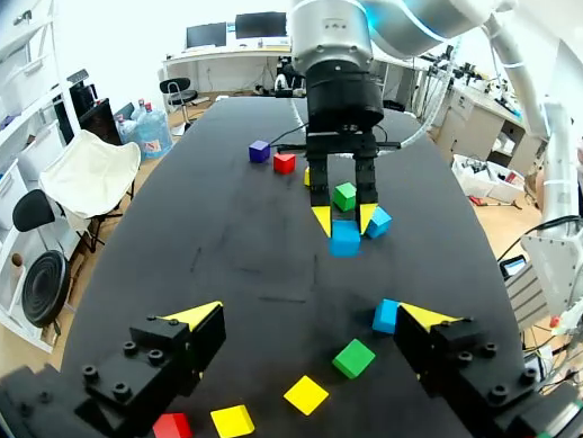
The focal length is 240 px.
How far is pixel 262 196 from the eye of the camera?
395mm

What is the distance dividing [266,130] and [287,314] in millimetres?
451

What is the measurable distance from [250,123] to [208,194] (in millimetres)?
284

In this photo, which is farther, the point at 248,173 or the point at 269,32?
the point at 269,32

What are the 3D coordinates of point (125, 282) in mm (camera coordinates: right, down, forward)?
(-242, 90, 273)

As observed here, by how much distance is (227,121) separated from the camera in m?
0.60

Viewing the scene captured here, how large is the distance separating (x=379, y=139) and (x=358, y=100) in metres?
0.43

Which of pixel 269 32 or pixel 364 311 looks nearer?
pixel 364 311

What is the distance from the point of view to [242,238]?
1.103ft

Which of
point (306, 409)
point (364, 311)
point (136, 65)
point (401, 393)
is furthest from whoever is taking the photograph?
point (136, 65)

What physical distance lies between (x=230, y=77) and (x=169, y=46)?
99.7 centimetres

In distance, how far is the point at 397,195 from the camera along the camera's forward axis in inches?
16.09

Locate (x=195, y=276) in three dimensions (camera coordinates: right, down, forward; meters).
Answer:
(-0.129, 0.075, 0.291)

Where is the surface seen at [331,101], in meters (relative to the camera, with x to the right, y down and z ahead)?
(0.031, -0.096, 0.176)

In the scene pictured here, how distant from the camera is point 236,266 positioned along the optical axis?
30.5cm

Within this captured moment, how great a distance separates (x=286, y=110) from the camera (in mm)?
648

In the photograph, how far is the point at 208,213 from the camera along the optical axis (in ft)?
1.21

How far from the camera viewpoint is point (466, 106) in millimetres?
1364

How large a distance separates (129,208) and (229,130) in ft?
1.03

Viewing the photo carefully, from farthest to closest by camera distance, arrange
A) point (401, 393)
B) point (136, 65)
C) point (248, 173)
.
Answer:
point (136, 65) → point (248, 173) → point (401, 393)

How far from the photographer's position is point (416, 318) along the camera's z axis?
0.08 metres

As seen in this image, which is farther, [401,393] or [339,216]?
[339,216]

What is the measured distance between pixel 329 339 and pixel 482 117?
81.23 inches
